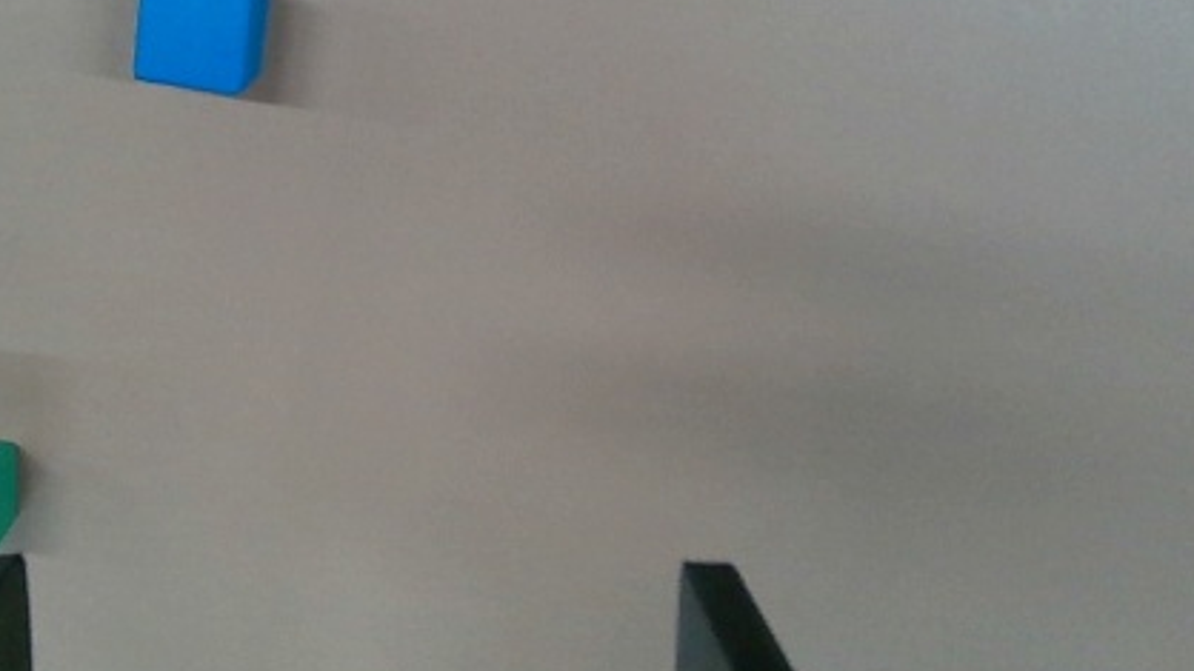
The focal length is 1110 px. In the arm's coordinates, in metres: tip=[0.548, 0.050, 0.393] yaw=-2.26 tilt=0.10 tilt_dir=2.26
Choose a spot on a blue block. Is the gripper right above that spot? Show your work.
Blue block: pixel (198, 38)
Going straight down, the gripper lands at: (424, 136)
Gap right in the image ≈ -0.098 m
Gap up in the image ≈ 0.054 m
Image right, in the arm's axes = (cos(yaw), sin(yaw)) = (cos(-2.26), sin(-2.26)) = (-0.636, -0.772)
Image up, in the arm's axes = (-sin(yaw), cos(yaw)) = (0.772, -0.636)
Move = gap right × image right + gap up × image up = -0.098 × (-0.636, -0.772) + 0.054 × (0.772, -0.636) = (0.104, 0.041) m
Goal = tip + move = (0.548, 0.050) + (0.104, 0.041) = (0.652, 0.091) m
Distance to move = √(0.104² + 0.041²) = 0.112 m
Lined up (within 0.02 m)? 0.112 ≥ 0.02, so no
